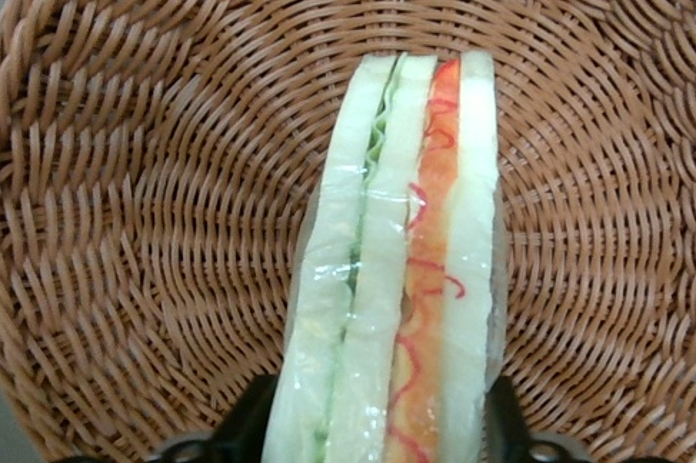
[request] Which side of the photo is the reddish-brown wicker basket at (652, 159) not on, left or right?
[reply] Left.
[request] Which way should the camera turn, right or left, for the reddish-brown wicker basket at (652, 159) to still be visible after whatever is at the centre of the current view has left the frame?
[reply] Right.
